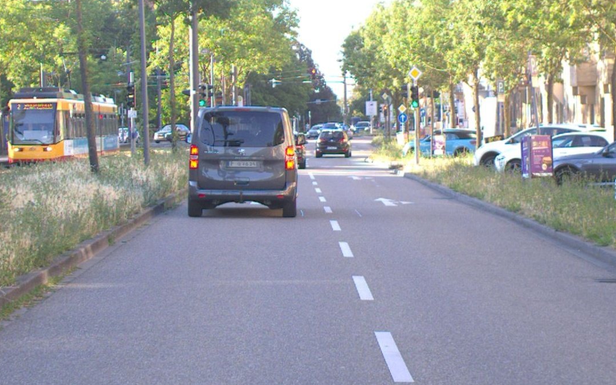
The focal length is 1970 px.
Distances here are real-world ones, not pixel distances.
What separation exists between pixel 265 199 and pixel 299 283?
12.9 meters

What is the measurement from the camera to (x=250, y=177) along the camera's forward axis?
32.5 m

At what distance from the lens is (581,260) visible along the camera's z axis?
78.6ft

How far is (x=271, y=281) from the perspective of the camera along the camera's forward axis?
19992 millimetres

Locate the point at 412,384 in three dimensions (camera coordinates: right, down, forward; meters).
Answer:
(0.62, 1.14, 11.80)

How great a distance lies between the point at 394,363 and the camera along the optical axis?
12.9m

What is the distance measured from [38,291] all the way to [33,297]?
709mm

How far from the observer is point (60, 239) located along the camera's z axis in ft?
64.3

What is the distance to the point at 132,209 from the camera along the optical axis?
2776 cm

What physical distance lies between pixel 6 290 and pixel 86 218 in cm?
660

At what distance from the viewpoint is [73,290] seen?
719 inches

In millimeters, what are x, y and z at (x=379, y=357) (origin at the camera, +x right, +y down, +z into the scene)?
(479, 1099, 13251)

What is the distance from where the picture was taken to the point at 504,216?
34.3 metres

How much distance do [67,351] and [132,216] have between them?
47.1ft

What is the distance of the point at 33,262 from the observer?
60.4ft

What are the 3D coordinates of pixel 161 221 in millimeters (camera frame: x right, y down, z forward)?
(-2296, 446, 30928)
